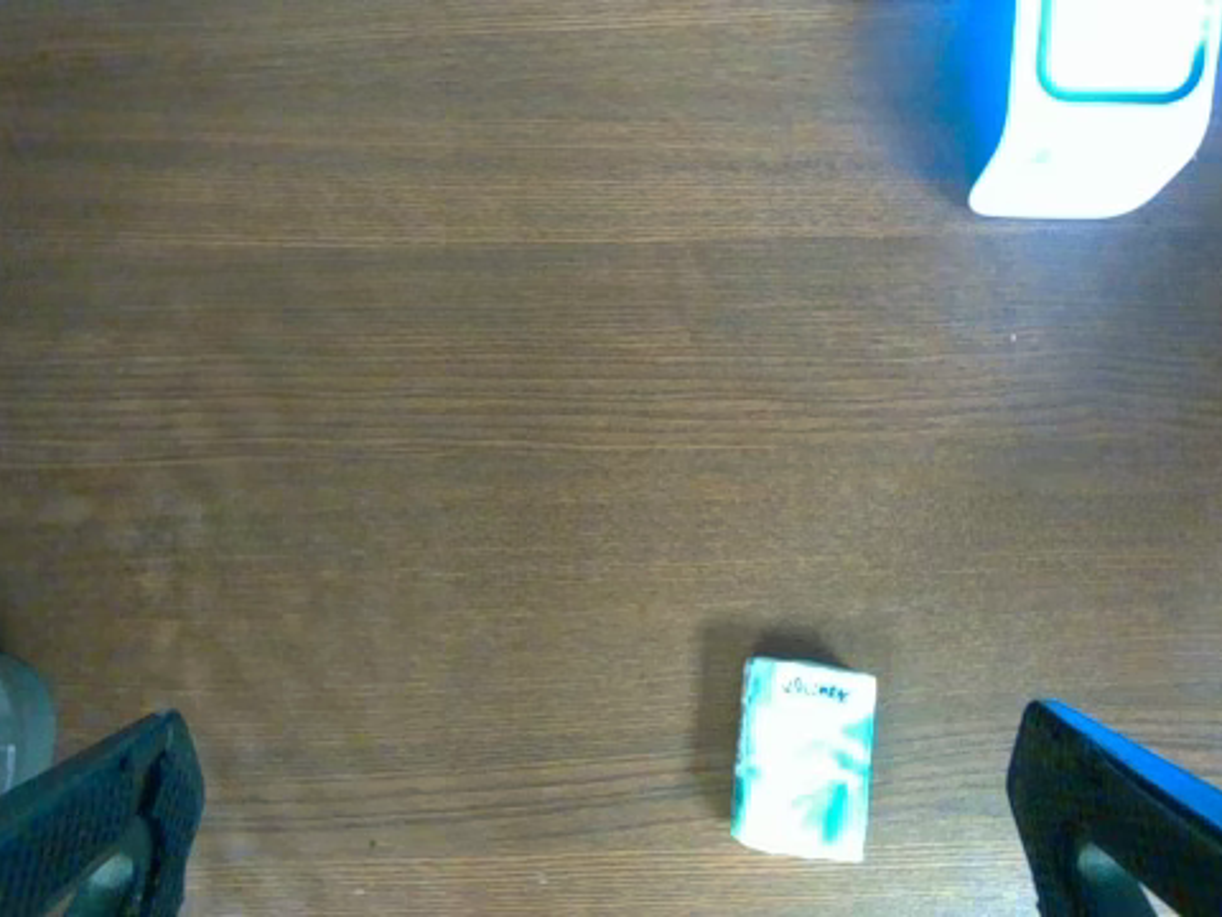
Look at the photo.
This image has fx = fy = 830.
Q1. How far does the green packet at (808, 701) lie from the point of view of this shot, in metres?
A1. Roughly 0.345 m

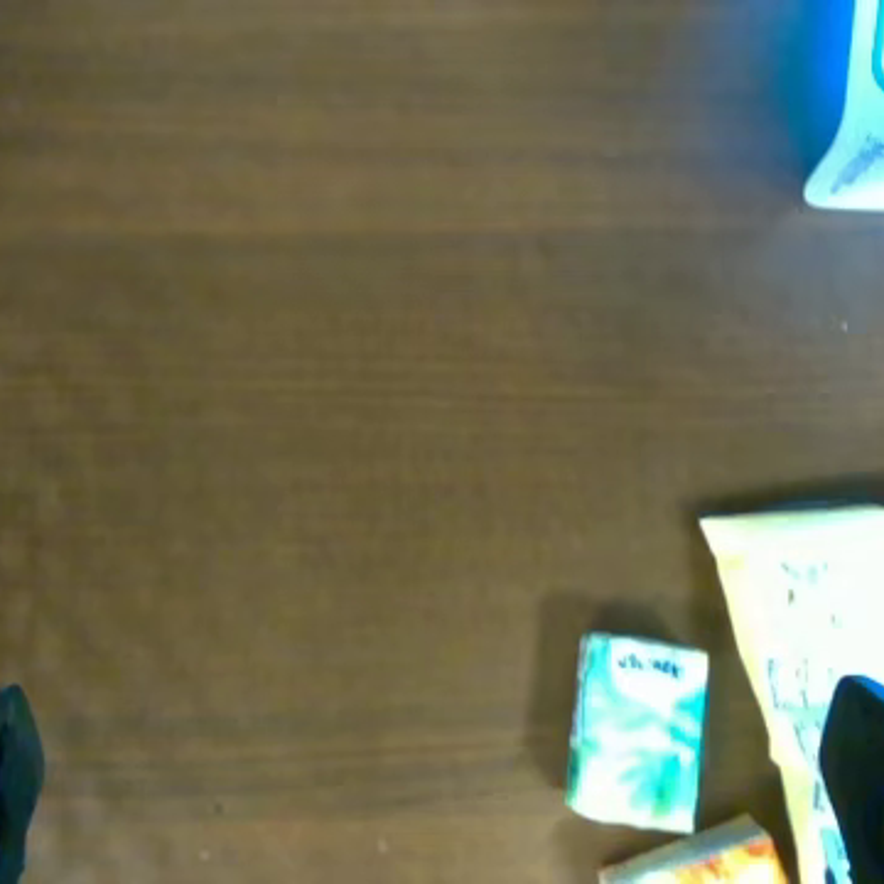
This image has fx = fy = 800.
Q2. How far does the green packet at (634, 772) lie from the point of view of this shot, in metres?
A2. Roughly 0.337 m

